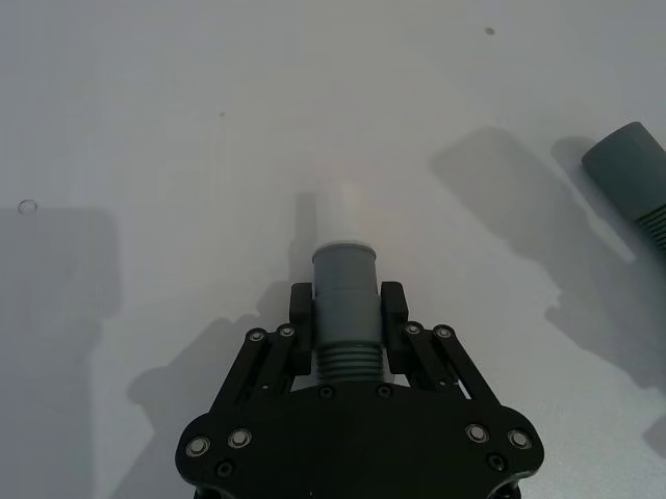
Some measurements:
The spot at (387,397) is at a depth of 11.7 cm.
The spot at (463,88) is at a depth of 23.5 cm.
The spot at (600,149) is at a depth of 21.9 cm.
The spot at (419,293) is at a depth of 18.9 cm.
